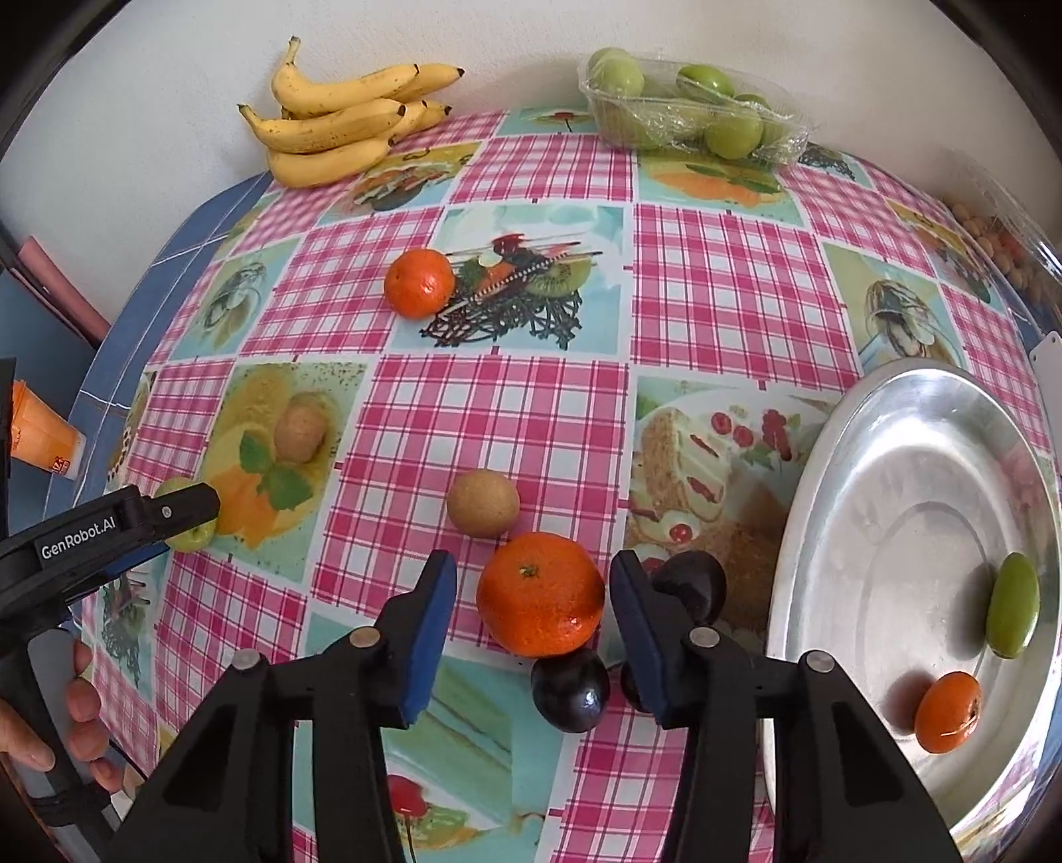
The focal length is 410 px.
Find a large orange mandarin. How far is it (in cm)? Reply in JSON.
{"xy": [539, 595], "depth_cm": 11.2}
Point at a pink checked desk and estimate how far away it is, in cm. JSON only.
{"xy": [465, 411], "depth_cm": 17.7}
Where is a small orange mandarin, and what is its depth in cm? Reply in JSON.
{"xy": [419, 283], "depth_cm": 17.8}
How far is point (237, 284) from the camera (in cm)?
26.0
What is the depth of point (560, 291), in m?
0.195
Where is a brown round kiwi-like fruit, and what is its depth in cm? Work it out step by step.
Position in the image: (483, 502)
Edges: (445, 504), (520, 504)
Size in the image = 520 - 445 = 75 px
Real size ~ 2.7 cm
Depth = focal length * real size / size in the image = 410 * 2.7 / 75 = 14.8 cm
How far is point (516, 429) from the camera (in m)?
0.170
